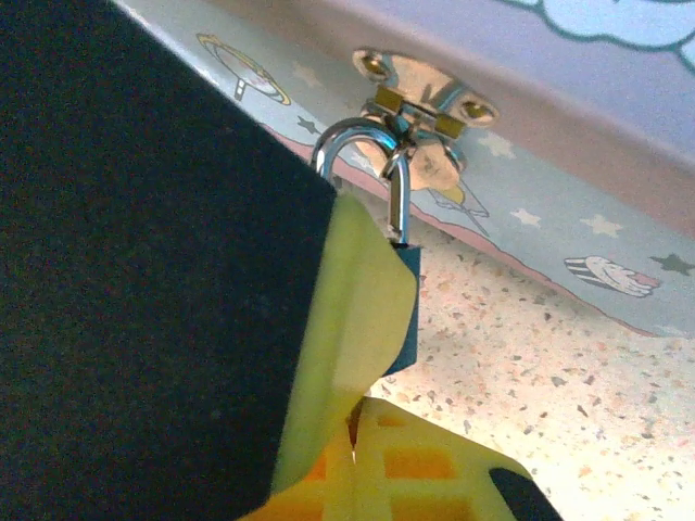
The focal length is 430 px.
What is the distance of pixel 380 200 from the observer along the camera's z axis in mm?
142

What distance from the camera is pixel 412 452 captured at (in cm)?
7.2

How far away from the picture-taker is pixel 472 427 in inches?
5.46

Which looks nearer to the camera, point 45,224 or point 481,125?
point 45,224

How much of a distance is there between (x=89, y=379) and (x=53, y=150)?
0.018 meters

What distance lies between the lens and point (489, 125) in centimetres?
6.5

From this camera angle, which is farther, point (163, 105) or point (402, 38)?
point (402, 38)

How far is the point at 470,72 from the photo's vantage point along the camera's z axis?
2.21 inches

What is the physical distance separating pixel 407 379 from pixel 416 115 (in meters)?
0.094

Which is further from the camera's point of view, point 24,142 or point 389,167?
point 389,167

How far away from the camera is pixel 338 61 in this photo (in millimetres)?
73

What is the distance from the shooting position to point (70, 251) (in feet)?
0.104

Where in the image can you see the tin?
[565,233]

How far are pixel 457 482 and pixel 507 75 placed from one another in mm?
56

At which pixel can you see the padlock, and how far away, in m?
(408, 351), 0.082 m

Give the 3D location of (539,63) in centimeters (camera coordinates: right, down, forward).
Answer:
(2.3, -2.5, 5.1)

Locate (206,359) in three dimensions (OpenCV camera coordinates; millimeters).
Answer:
(-13, 9, 40)

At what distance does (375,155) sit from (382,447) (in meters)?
0.055

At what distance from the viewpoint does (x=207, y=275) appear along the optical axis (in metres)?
0.038
